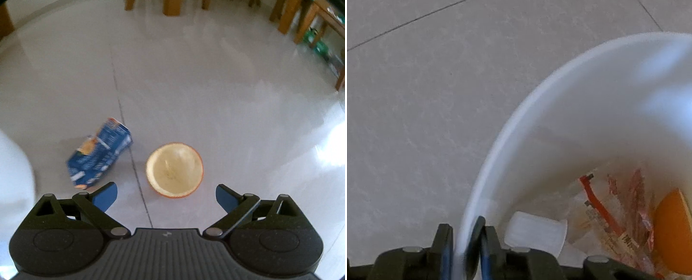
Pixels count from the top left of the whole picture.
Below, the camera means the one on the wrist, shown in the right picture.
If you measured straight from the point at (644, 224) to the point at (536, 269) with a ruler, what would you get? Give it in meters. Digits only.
0.182
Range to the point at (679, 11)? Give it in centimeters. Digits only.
48.1
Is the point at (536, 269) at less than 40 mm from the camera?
no
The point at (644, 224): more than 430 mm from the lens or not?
no
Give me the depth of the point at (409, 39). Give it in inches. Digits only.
16.5
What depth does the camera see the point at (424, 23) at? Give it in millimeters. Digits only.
429
